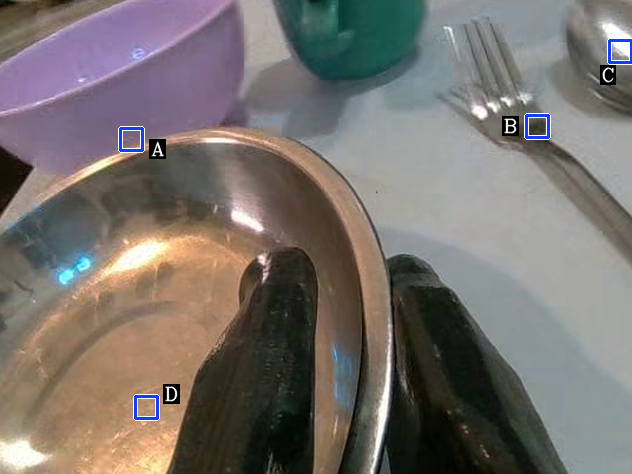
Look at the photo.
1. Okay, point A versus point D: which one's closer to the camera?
Point D
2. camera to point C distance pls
17.3 centimeters
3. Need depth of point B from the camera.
17.0 centimeters
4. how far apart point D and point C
19.7 centimeters
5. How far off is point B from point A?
14.7 centimeters
